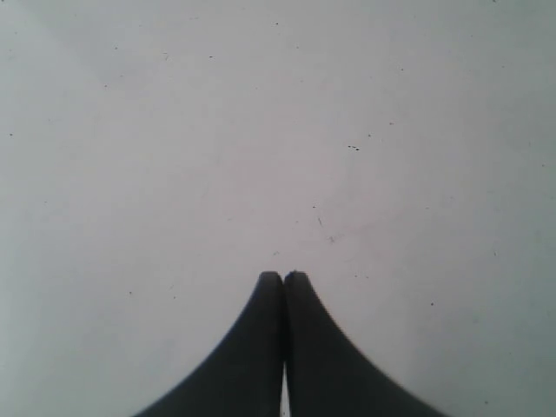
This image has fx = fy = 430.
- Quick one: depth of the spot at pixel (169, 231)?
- 30.3 cm
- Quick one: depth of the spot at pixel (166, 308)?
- 26.5 cm
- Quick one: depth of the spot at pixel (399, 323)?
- 23.0 cm
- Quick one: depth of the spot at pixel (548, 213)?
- 25.1 cm
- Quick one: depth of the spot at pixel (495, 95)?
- 31.7 cm
